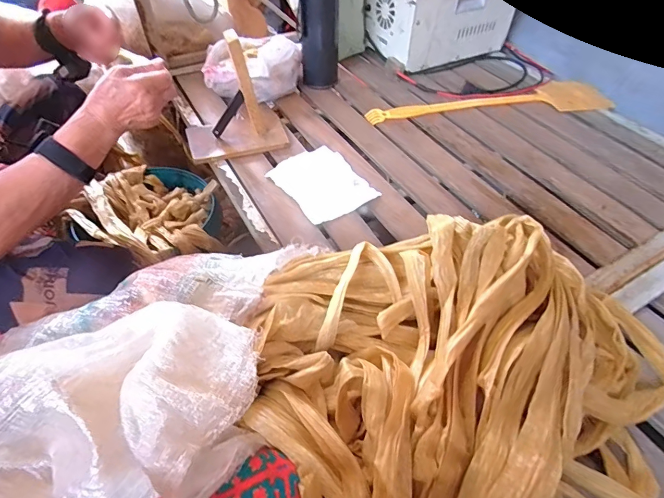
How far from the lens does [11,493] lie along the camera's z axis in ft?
1.245

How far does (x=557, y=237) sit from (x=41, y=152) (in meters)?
0.695

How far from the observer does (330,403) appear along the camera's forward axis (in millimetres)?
379

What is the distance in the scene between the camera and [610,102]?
81.2 cm

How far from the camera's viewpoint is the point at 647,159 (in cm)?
68.5

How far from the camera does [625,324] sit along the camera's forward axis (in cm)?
45.7

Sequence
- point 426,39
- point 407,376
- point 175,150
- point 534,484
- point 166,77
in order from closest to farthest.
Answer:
point 534,484 → point 407,376 → point 166,77 → point 426,39 → point 175,150

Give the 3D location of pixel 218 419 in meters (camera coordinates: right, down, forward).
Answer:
(-0.086, 0.129, 0.292)

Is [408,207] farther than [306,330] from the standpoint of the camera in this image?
Yes

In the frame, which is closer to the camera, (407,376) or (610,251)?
(407,376)

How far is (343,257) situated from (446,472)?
238 millimetres

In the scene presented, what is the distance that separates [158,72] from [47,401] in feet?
1.308

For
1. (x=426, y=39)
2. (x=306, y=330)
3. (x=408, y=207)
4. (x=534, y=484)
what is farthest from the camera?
(x=426, y=39)

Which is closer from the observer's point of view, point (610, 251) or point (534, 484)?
point (534, 484)

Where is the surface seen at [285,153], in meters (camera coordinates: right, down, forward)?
(-0.082, -0.169, 0.681)

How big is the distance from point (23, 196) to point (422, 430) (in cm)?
49.4

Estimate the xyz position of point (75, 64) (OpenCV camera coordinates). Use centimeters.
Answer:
(-41.9, -30.2, 62.9)

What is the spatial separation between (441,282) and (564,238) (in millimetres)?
283

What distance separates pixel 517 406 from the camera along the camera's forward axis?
1.090ft

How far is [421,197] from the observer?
634mm

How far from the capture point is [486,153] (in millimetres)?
700

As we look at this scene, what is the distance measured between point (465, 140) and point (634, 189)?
0.925 feet

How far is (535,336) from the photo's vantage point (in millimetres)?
358
